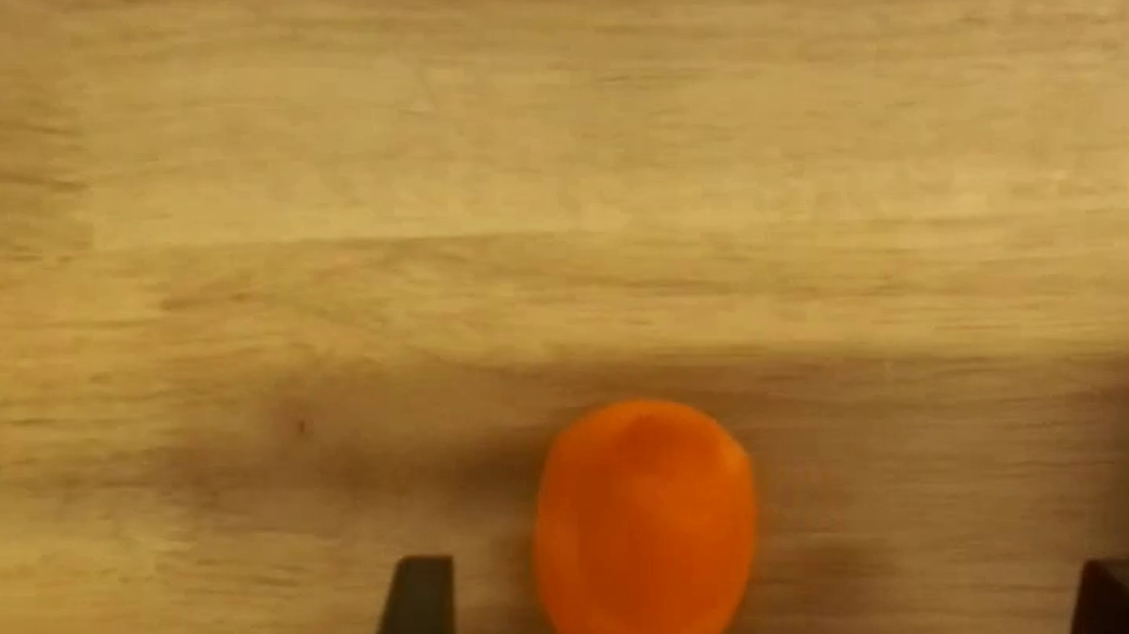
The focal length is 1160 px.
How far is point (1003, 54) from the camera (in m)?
0.190
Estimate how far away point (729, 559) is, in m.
0.185
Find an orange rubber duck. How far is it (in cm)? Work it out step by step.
Position in the image: (648, 496)
Endpoints: (533, 548), (748, 570)
Size in pixels = √((748 − 533)² + (570 − 548)²) = 216 px
Actual size ≈ 3.5 cm
Depth = focal length × actual size / size in pixels = 1160 × 3.5 / 216 = 18.8 cm
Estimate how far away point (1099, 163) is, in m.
0.191
